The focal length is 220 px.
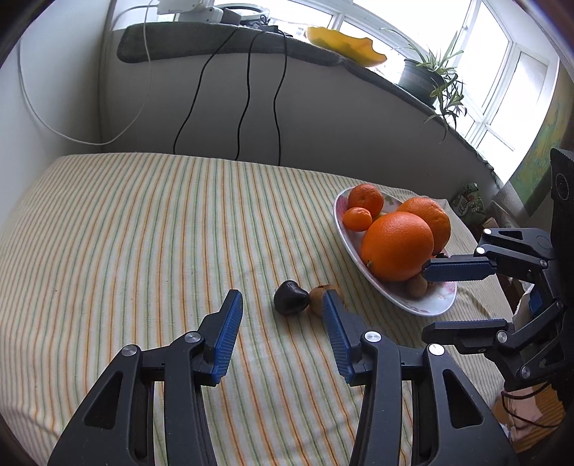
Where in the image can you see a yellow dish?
(344, 44)

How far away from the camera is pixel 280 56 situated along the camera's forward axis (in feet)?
0.972

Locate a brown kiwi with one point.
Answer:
(318, 297)

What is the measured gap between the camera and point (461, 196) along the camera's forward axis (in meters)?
0.692

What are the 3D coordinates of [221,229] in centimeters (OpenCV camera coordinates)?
(-5.6, -0.8, 19.6)

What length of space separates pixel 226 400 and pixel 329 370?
2.94 inches

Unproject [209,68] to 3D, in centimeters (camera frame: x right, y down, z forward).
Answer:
(-12.8, -29.6, 28.5)

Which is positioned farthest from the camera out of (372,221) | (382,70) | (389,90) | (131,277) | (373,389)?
(382,70)

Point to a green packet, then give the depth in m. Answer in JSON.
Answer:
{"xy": [468, 206], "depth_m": 0.656}

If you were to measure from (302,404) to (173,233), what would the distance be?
0.169 meters

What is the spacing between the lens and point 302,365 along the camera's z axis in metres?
0.134

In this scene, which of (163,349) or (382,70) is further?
(382,70)

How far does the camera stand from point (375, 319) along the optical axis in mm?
178

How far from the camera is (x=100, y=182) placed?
7.17 inches

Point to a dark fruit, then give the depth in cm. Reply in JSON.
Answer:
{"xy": [290, 297], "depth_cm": 15.2}

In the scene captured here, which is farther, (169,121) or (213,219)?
(169,121)

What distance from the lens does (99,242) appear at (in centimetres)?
14.3

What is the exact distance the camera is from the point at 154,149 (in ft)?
1.213

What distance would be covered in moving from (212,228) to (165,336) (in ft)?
0.340

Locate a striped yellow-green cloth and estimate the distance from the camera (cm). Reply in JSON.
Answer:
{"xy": [143, 233], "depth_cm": 16.6}

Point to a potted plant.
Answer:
(430, 77)

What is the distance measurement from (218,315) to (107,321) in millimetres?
94

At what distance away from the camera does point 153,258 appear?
0.154 metres
